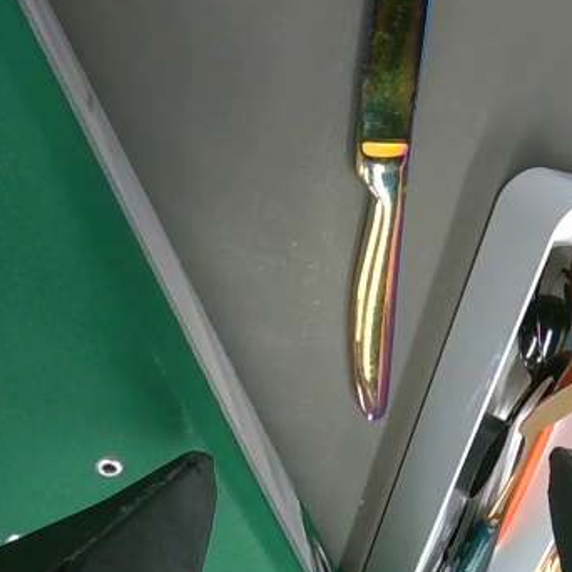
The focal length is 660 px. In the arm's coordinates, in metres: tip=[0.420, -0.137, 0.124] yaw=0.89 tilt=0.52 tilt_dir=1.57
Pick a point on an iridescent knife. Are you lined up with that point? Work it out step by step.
Iridescent knife: pixel (393, 52)
Going straight down, the gripper lands at: (263, 293)
Gap right in the picture ≈ 0.046 m
Gap up in the picture ≈ 0.075 m
Picture right, in the arm's axes = (cos(yaw), sin(yaw)) = (cos(0.89), sin(0.89)) = (0.629, 0.777)
Picture up, in the arm's axes = (-sin(yaw), cos(yaw)) = (-0.777, 0.629)
Move = gap right × picture right + gap up × picture up = 0.046 × (0.629, 0.777) + 0.075 × (-0.777, 0.629) = (-0.029, 0.083) m
New position = tip + move = (0.420, -0.137) + (-0.029, 0.083) = (0.391, -0.054) m
Length of the move = √((-0.029)² + 0.083²) = 0.088 m
Lined up (within 0.02 m)? 0.088 ≥ 0.02, so no
